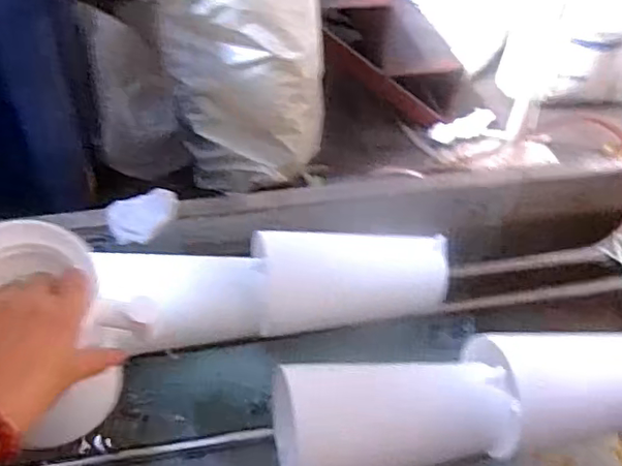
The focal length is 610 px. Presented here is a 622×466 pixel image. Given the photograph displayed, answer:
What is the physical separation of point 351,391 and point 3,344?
415mm

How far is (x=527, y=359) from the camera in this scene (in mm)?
791

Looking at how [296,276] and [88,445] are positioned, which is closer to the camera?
[88,445]

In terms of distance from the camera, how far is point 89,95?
4.253ft

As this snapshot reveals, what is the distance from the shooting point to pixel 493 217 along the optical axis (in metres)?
0.897

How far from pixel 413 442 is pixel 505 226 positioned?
376mm

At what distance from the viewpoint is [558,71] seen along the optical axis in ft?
6.155

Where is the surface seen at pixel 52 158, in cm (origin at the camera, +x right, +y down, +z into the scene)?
(-44.7, -12.7, 104.8)

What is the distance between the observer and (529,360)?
79.0 centimetres

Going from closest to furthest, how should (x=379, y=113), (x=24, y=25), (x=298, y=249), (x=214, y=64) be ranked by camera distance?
(x=298, y=249)
(x=24, y=25)
(x=214, y=64)
(x=379, y=113)

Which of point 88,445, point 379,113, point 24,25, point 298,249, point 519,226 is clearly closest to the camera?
point 88,445

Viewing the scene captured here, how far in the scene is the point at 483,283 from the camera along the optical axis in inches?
36.09

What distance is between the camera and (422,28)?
1.670 metres

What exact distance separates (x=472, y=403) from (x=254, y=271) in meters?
0.285

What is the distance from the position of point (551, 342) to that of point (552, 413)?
9.1 centimetres

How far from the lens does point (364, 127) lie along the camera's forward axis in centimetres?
173.9

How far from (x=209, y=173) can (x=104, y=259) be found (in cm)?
67.8

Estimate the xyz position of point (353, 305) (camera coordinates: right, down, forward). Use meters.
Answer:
(0.054, 0.093, 0.774)

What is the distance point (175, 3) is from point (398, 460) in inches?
37.20

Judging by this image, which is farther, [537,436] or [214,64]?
[214,64]

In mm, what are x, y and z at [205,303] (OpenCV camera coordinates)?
(-123, 82, 701)

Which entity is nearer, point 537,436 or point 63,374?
point 63,374

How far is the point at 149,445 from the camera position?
2.224 feet
